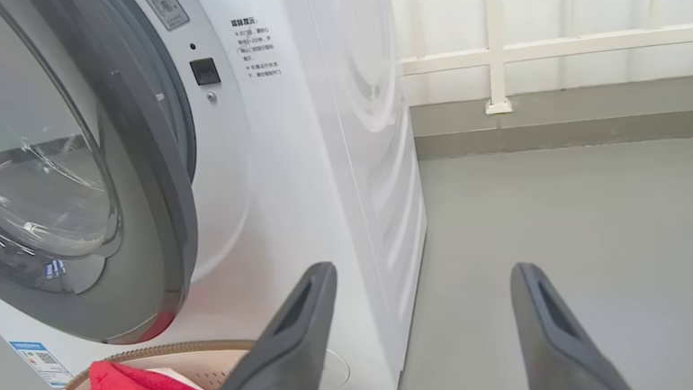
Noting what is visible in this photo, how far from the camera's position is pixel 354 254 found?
438mm

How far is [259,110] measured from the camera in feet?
1.237

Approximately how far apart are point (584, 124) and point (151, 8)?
0.886 m

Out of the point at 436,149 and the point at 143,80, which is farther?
the point at 436,149

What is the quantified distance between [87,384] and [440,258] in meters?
0.532

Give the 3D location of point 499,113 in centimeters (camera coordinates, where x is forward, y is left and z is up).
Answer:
(102.8, -36.8, 19.9)

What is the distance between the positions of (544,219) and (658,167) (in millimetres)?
296

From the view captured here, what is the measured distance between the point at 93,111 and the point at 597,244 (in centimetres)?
71.9

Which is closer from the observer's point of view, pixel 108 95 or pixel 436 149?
pixel 108 95

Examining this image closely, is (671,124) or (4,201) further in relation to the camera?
(671,124)

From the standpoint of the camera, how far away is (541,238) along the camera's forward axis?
29.34 inches

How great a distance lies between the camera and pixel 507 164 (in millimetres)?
1003

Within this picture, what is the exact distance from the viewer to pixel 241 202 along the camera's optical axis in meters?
0.444

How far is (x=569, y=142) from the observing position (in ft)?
3.176

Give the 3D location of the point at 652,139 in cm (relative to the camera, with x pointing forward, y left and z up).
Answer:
(92.3, -70.1, 13.0)

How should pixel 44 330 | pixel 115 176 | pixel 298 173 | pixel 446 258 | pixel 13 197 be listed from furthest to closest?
1. pixel 446 258
2. pixel 44 330
3. pixel 13 197
4. pixel 298 173
5. pixel 115 176

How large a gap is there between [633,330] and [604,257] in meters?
0.157

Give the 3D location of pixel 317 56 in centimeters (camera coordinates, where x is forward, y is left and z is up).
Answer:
(37.9, 2.3, 11.7)

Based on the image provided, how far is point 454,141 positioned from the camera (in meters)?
1.014

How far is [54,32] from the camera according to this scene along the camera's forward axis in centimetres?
26.4

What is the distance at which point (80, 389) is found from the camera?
56.1 cm

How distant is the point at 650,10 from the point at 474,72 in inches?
16.00

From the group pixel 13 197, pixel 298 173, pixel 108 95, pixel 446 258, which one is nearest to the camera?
pixel 108 95
